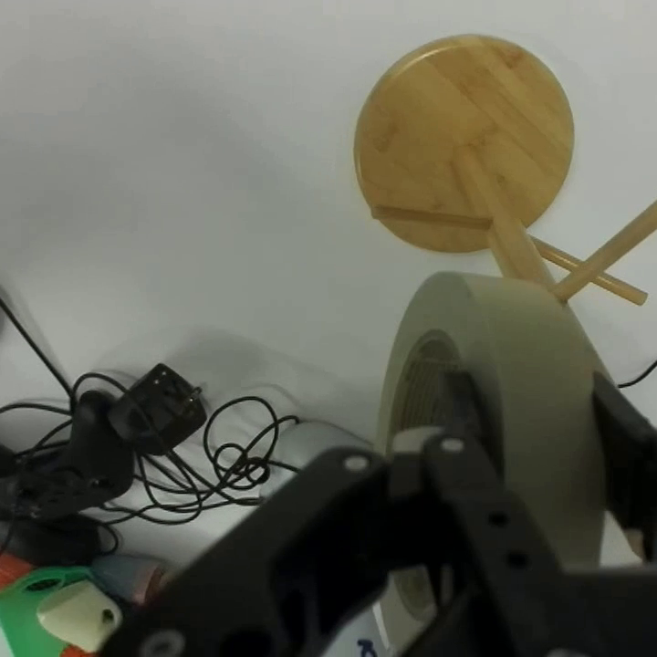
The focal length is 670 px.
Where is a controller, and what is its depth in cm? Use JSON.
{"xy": [67, 465], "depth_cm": 57.6}
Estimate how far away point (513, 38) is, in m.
0.460
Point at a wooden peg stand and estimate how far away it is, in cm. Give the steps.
Pixel: (467, 109)
Edges: (480, 249), (563, 91)
Span in the image = √((563 - 480)² + (249 - 91)²) = 178 px
Actual span ≈ 13.3 cm
Distance from the camera = focal length · actual span / span in the image = 670 · 13.3 / 178 = 50.1 cm
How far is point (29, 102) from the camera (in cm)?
45.1
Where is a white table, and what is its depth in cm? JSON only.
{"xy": [212, 182], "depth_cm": 49.6}
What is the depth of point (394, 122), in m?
0.475
